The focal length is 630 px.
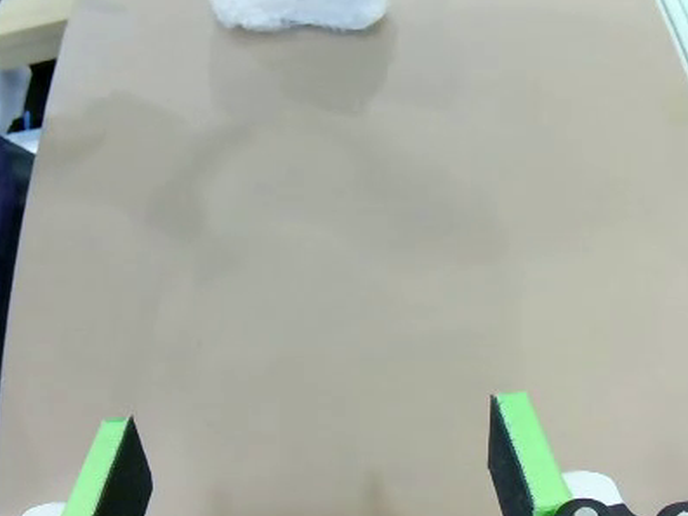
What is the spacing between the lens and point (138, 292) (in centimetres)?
45.7

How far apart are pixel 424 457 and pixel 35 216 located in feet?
1.19

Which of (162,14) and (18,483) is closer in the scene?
(18,483)

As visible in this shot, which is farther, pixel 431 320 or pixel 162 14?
pixel 162 14

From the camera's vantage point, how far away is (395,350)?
436 mm

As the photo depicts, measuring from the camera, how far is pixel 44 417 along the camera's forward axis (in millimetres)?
422

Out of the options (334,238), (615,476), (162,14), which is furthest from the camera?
(162,14)

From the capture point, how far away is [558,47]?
52.9 centimetres

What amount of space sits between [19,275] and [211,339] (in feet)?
0.57

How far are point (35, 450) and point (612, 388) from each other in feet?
1.38

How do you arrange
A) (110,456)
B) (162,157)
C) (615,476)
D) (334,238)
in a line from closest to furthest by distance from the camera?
(110,456)
(615,476)
(334,238)
(162,157)

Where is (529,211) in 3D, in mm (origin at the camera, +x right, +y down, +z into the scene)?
(142, -35, 471)

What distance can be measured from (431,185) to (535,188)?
8.3cm

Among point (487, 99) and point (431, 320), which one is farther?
point (487, 99)

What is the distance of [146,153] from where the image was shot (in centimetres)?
50.1

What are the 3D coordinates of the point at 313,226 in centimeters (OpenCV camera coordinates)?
(-2.3, -2.3, 47.2)

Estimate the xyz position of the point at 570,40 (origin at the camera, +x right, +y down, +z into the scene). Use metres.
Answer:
(0.210, -0.197, 0.532)

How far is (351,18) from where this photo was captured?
0.51 m

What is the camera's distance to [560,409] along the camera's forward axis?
1.363 ft

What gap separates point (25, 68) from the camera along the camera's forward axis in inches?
63.21

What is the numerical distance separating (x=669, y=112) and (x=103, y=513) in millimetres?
548

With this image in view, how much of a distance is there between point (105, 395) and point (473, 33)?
0.43 meters

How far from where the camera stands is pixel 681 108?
504 millimetres
